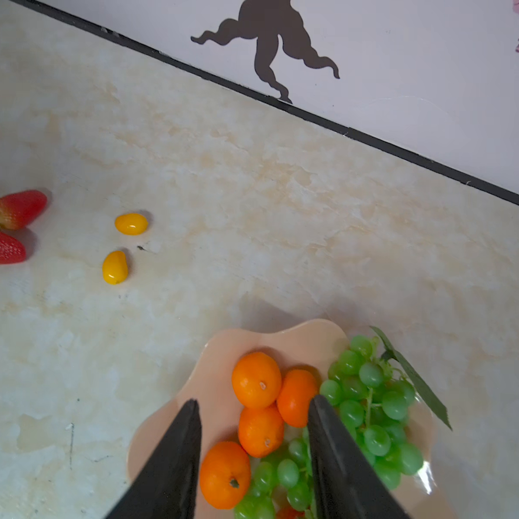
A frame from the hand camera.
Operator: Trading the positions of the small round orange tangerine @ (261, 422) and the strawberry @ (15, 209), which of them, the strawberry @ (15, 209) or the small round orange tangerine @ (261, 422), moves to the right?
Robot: the strawberry
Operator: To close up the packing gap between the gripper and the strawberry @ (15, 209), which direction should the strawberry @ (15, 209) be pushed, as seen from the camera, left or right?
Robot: right
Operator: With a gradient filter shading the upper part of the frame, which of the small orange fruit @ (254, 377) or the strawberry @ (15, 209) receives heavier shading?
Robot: the strawberry
